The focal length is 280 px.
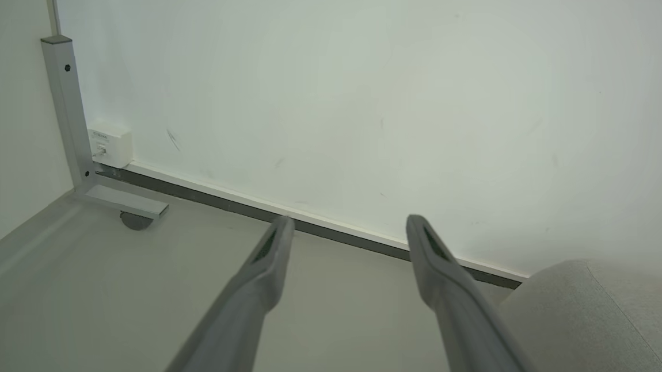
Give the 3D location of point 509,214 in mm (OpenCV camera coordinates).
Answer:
(485, 76, 737)

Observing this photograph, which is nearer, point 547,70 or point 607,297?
point 607,297

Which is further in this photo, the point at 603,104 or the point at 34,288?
the point at 603,104

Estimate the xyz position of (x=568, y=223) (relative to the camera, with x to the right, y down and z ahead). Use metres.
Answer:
(0.660, 0.103, 0.734)

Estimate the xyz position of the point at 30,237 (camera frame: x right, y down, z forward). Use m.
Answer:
(-0.595, 0.102, 0.547)

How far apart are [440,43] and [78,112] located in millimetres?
706

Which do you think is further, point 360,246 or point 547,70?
point 360,246

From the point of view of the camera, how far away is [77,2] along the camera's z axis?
0.57m

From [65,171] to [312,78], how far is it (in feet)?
1.76

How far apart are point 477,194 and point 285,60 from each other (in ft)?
1.85

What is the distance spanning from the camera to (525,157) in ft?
2.13

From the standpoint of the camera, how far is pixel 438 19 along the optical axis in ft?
1.74

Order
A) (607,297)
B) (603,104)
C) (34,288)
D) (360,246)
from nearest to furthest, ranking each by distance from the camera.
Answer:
(607,297), (34,288), (603,104), (360,246)

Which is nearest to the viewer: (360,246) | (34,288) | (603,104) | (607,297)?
(607,297)

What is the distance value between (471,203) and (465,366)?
75.6 cm

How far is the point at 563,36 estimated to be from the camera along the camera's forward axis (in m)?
0.52

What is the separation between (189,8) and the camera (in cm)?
55.9

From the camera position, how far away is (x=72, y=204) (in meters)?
0.65

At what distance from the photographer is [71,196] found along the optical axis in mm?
600

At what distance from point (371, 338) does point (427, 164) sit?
0.43 meters

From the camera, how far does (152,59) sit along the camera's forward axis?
614 mm

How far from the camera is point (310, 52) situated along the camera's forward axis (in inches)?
22.88

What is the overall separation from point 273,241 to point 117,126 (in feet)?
2.60
